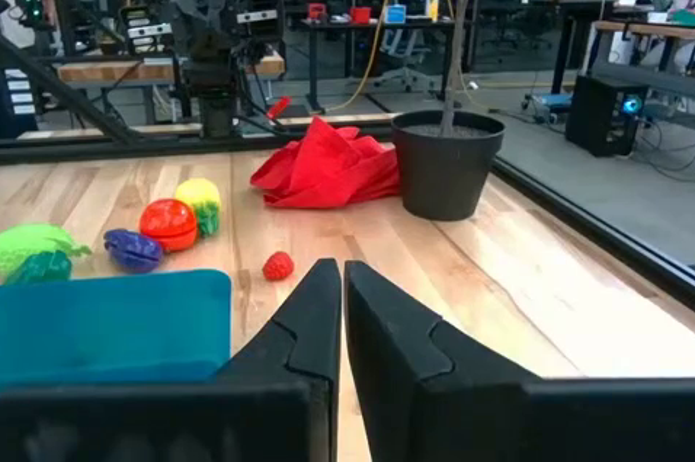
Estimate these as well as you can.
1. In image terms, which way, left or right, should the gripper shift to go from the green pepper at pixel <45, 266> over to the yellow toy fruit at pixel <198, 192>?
right
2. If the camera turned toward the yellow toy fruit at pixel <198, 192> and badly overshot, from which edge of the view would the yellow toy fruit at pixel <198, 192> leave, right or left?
right
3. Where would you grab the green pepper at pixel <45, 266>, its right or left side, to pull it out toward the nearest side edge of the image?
left
